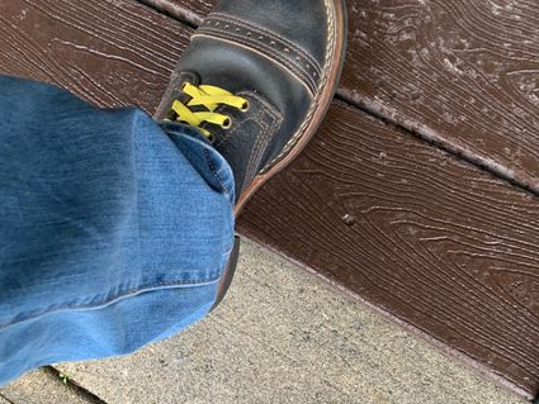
### From where this photo was taken, how far away is the yellow shoelace at <208, 104>?
[A] 0.49 meters
[B] 0.33 meters
[C] 0.73 meters
[C]

